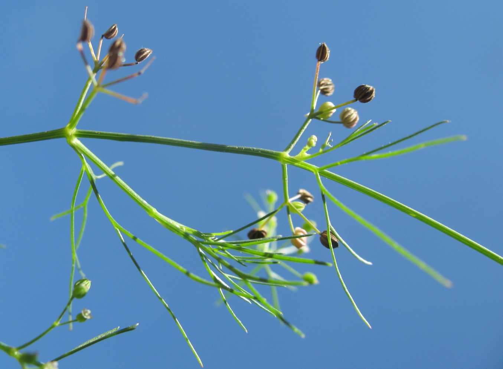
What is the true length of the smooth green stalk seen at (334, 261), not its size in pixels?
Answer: 1.1cm
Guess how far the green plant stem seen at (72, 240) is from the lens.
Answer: 3.7cm
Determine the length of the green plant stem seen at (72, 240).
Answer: 1.2cm
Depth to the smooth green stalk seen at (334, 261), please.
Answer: 3.3cm
